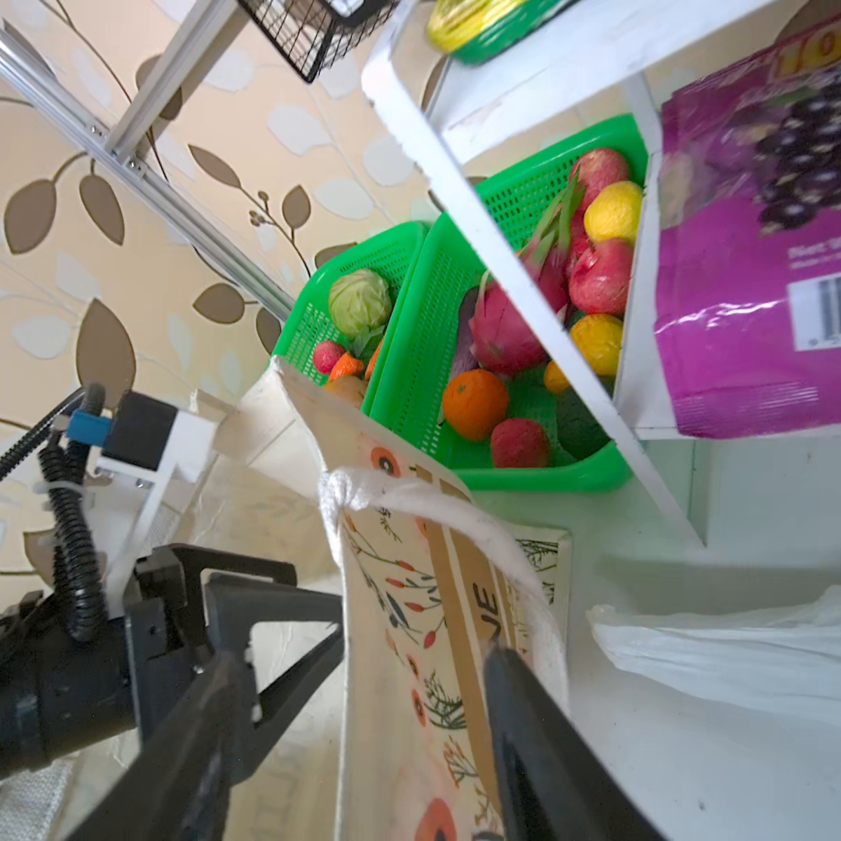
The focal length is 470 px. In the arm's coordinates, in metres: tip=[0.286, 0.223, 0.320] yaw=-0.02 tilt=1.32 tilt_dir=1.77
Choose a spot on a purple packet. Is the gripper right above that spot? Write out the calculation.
Purple packet: at (839, 284)
Where the gripper would land: (713, 814)
Error right in the picture ~ 0.128 m
Error up in the picture ~ 0.094 m
Picture right, in the arm's axes = (cos(yaw), sin(yaw)) = (cos(-0.02), sin(-0.02)) = (1.000, -0.020)
Picture up, in the arm's axes = (-sin(yaw), cos(yaw)) = (0.020, 1.000)
Move = error right * picture right + error up * picture up = 0.128 * (1.000, -0.020) + 0.094 * (0.020, 1.000) = (0.130, 0.091) m
New position = tip + move = (0.286, 0.223) + (0.130, 0.091) = (0.416, 0.314) m
Distance to move = sqrt(0.130**2 + 0.091**2) = 0.159 m
Lined up (within 0.02 m)? 0.159 >= 0.02, so no
